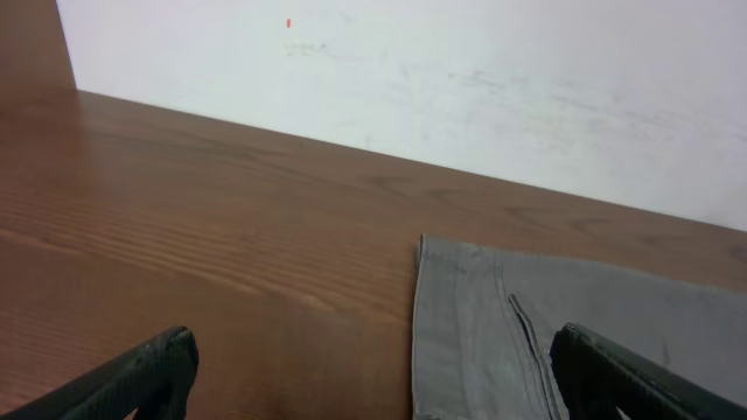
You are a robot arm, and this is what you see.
To center on the grey cloth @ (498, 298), the arm must translate right.
Looking down the gripper's axis, the fingertips are behind the grey cloth by 9.0 in.
